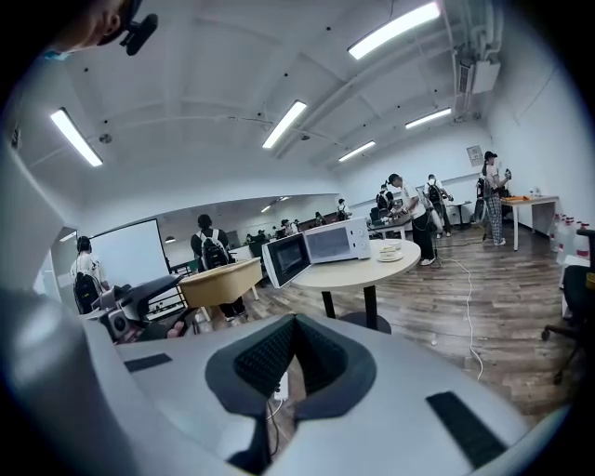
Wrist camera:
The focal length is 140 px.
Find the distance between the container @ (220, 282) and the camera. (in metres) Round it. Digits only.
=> 0.2
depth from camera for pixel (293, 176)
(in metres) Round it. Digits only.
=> 4.2
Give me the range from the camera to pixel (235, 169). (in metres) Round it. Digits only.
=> 3.1
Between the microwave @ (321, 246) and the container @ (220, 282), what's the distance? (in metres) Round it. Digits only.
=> 0.8
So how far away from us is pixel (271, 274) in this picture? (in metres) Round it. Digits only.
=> 0.7
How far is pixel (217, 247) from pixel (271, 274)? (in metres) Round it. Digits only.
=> 1.3
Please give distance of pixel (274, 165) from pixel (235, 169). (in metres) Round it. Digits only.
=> 1.2
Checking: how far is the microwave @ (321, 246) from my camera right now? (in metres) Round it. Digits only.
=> 0.9
